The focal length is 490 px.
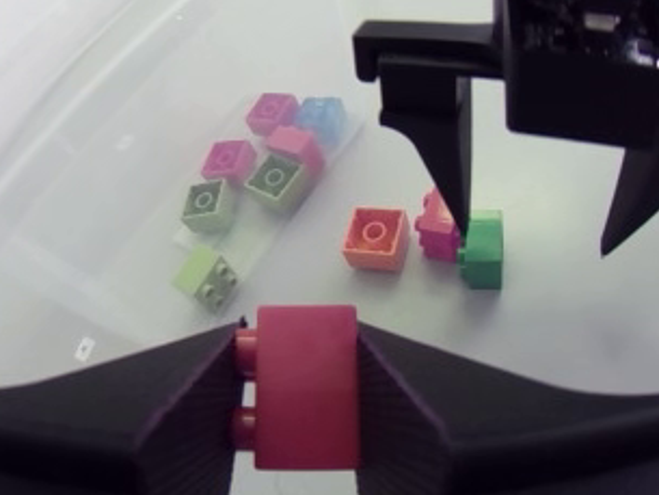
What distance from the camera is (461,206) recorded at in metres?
0.216

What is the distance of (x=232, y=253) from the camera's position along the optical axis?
303mm

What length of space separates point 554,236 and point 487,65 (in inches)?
5.47

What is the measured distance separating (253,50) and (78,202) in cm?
11.9

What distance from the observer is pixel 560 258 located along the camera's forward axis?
0.259 meters

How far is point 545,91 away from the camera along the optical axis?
0.346ft

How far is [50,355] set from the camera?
1.118ft

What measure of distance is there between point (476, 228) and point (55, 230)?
8.06 inches

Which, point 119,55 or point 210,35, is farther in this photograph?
point 210,35

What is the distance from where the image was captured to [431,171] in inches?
7.99

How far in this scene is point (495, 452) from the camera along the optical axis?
1.57 inches

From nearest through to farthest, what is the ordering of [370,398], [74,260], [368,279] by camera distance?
[370,398] → [74,260] → [368,279]

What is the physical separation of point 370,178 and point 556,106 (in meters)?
0.232

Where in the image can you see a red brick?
[310, 418]

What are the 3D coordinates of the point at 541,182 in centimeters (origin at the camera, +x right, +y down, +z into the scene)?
(13.5, -3.9, 28.9)

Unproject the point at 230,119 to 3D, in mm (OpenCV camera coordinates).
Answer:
(-52, -67, 248)

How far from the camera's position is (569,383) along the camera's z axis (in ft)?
0.727

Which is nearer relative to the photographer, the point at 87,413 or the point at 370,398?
the point at 87,413
